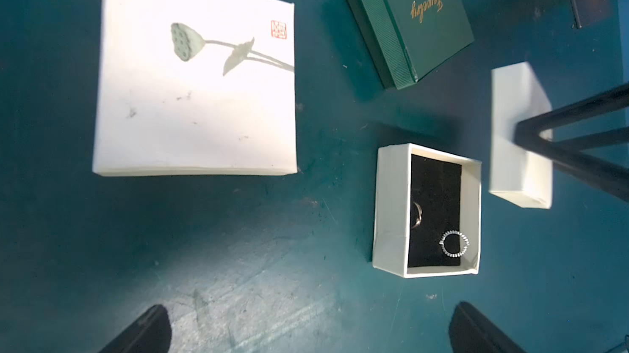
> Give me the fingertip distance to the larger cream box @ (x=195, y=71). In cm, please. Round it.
about 10 centimetres
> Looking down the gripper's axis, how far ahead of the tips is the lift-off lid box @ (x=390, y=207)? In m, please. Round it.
about 0.10 metres
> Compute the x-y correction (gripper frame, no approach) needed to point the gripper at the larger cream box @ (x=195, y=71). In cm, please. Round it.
left: 5 centimetres and up: 6 centimetres
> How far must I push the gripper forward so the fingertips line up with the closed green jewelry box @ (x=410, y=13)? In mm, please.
about 154 millimetres
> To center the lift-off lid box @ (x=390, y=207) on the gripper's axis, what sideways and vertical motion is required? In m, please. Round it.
right: 0.06 metres and down: 0.04 metres
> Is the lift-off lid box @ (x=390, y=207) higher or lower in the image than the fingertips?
higher
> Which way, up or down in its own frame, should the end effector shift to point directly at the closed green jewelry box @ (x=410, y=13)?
up
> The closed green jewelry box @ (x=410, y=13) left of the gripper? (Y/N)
N
